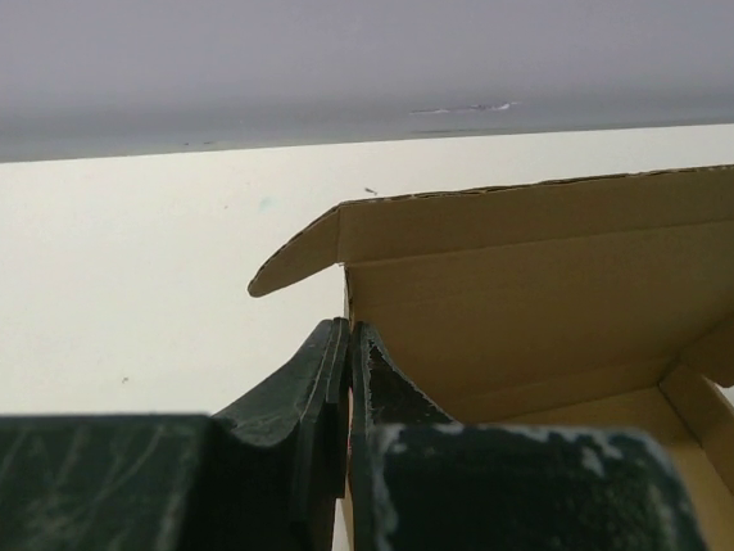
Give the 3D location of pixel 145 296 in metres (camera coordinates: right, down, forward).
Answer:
(-0.147, 0.014, 0.333)

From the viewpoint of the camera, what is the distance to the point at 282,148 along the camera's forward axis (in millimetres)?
450

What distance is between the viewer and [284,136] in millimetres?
472

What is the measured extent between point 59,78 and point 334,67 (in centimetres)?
23.7

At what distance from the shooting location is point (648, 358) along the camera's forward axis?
263 millimetres

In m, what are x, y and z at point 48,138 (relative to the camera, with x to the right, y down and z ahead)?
(-0.295, -0.127, 0.461)

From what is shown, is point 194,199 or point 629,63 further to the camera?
point 629,63

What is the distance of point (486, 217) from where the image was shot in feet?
0.477

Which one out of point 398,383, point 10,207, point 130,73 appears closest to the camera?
point 398,383

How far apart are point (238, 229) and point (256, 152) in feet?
0.326

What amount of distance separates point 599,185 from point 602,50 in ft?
1.372

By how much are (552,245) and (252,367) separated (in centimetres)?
19.8

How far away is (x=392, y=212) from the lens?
0.135 m

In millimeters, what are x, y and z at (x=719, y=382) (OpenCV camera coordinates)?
(180, 54, 253)

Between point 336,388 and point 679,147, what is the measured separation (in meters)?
0.493

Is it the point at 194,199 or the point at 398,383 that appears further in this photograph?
the point at 194,199

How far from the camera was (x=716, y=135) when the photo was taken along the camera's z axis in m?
0.478

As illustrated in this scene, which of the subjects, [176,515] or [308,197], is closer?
[176,515]

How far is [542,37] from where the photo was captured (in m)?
0.462

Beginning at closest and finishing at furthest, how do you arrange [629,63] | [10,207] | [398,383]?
1. [398,383]
2. [10,207]
3. [629,63]

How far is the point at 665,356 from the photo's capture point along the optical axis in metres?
0.265

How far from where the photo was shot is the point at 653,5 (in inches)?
17.82

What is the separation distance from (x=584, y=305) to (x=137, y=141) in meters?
0.418
